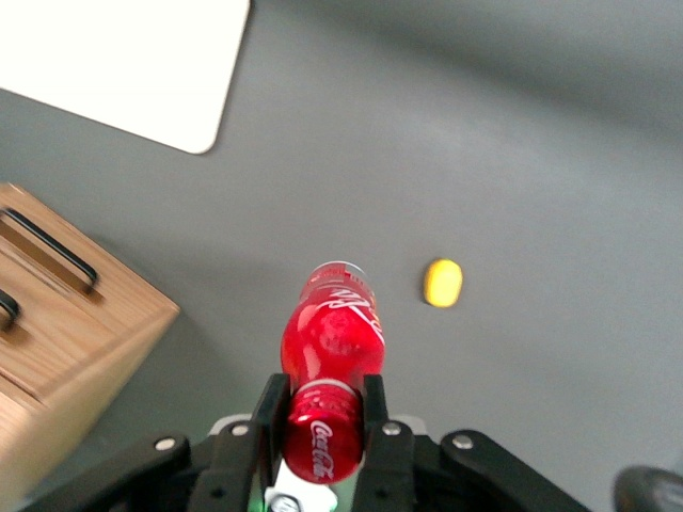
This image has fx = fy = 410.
Prompt: Where in the image do you see the coke bottle, and how far from the camera (in metres)?
Response: column 330, row 363, 0.161 metres

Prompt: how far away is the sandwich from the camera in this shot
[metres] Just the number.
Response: sandwich not visible

